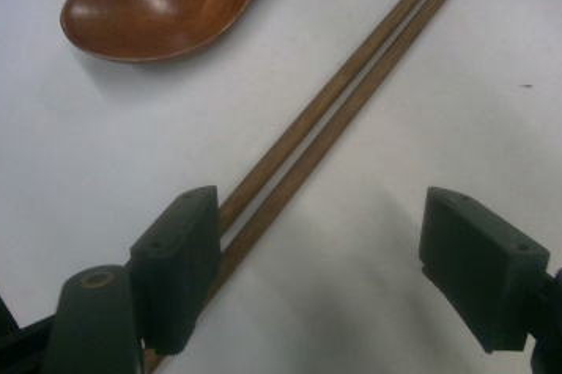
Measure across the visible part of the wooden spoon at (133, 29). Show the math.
True span ~ 5.1 cm
Opposite edges: (63, 29), (227, 29)
Span in pixels = 227 - 63 = 164 px
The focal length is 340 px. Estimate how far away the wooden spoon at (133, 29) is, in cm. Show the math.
Distance from the camera = focal length * true span / span in pixels = 340 * 5.1 / 164 = 10.6 cm
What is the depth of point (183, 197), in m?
0.088
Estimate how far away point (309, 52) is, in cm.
12.5
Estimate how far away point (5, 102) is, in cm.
12.6
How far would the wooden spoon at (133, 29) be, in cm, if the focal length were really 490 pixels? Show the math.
Distance from the camera = focal length * true span / span in pixels = 490 * 5.1 / 164 = 15.2 cm
